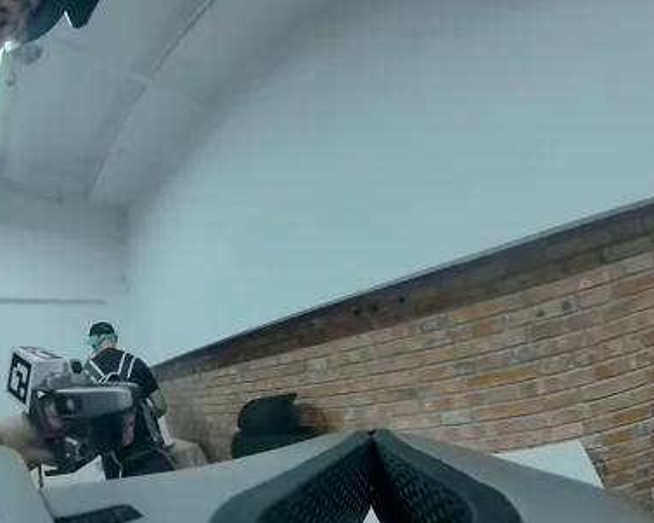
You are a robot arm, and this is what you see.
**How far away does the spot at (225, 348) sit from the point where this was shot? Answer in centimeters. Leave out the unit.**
154.3

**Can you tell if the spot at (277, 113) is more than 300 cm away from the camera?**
no

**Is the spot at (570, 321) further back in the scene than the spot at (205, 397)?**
no

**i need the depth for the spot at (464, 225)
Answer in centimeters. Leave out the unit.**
70.0

